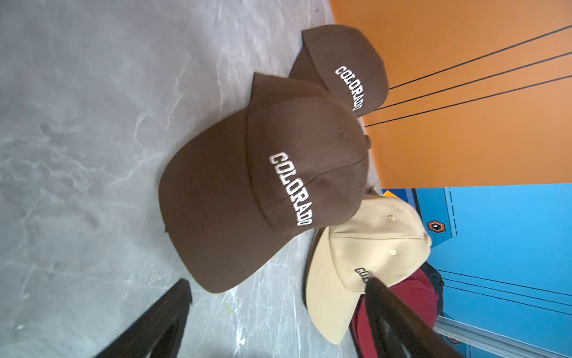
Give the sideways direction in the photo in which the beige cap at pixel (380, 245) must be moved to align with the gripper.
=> left
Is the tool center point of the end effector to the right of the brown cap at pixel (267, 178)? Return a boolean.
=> true
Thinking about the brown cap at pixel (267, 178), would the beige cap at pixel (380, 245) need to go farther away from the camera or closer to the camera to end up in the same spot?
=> closer
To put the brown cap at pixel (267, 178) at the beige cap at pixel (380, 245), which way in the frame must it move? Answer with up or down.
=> down
